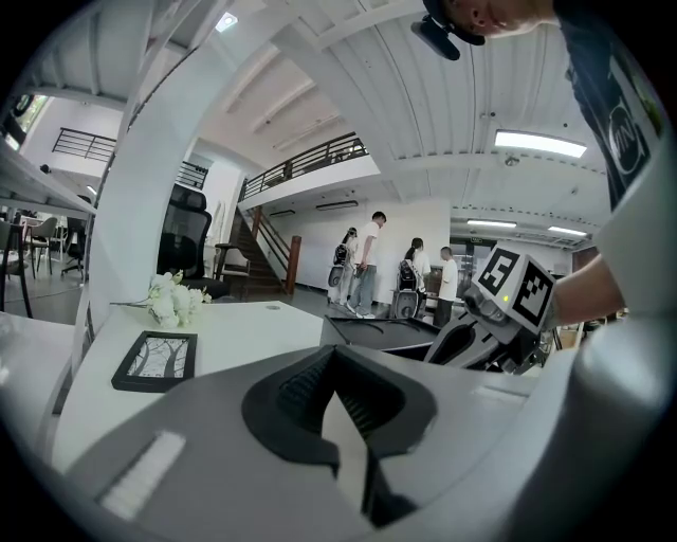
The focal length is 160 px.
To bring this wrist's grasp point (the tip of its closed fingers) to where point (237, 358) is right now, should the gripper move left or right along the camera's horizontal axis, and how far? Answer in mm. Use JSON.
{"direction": "left", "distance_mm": 183}

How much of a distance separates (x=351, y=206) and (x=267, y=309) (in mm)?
4039

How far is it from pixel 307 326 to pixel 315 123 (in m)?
7.103

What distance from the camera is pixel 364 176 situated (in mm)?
2567

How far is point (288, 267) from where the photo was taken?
11.078 feet

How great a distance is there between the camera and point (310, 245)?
15.522ft

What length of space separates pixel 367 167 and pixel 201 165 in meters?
5.875

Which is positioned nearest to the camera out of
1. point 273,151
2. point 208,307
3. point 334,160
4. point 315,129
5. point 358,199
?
point 208,307

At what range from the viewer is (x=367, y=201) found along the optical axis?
3.910 m

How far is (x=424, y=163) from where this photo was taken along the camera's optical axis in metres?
2.051

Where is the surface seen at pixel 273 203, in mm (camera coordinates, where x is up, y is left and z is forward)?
(1898, 1823, 4400)

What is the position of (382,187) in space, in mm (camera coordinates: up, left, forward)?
(1791, -1080, 3289)

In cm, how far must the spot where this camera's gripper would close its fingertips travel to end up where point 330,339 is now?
18.1

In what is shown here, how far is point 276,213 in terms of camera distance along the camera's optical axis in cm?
505.5

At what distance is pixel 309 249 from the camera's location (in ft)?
15.536

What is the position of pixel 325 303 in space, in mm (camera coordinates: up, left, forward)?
(-745, 191, 3218)

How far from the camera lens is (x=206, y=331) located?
0.291m

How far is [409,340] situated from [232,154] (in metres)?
7.528

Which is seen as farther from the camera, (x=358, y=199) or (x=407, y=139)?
(x=358, y=199)

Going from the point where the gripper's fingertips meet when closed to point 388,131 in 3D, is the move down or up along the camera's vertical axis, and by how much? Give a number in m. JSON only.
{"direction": "up", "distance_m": 1.927}

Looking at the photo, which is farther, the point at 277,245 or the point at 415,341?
the point at 277,245

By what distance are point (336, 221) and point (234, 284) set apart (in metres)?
3.027

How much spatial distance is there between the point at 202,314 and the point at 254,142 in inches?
302.81

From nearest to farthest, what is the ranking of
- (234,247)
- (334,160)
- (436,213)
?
(234,247) < (436,213) < (334,160)

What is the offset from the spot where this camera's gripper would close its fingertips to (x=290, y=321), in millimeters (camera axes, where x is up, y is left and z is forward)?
(-126, 154, 390)

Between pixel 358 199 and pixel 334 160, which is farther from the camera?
pixel 358 199

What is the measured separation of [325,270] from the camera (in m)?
4.404
